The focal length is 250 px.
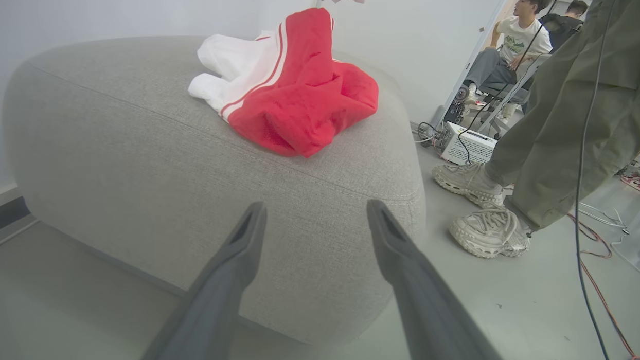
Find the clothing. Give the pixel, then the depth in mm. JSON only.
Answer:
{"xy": [301, 101], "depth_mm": 234}

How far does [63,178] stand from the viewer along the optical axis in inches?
11.23

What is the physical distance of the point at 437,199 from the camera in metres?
0.97

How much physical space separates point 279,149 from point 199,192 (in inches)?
3.61

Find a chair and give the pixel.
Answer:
[532, 66]

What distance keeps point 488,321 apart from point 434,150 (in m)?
1.04

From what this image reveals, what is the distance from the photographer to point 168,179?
254 mm

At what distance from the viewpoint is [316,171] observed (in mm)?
252

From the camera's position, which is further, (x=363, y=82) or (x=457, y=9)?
(x=457, y=9)

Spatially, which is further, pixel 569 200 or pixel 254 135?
pixel 569 200

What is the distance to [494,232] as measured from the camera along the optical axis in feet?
2.39

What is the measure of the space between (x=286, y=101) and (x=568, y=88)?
71.0cm

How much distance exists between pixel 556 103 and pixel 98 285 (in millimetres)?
1048

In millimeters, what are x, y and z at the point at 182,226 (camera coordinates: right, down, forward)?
(-149, 50, 270)

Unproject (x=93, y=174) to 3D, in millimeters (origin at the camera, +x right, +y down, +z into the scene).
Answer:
(-252, -6, 272)

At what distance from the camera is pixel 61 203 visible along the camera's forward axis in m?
0.30

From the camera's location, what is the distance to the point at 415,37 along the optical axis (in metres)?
1.31

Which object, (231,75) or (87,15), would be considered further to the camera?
(87,15)

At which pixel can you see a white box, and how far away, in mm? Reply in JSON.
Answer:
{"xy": [470, 142], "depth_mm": 1274}

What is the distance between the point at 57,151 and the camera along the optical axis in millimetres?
272
